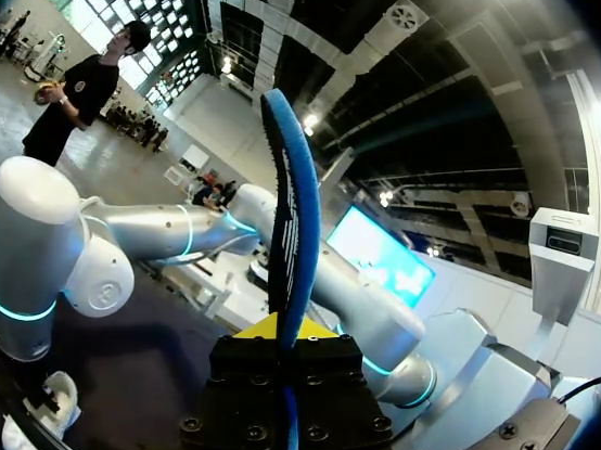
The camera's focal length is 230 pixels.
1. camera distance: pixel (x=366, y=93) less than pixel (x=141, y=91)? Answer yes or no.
Yes
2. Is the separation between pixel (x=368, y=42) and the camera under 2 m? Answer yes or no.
No
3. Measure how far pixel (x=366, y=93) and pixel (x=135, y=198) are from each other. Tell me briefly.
About 5.87 m, straight-line.
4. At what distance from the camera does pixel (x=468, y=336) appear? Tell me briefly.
The depth is 0.35 m.
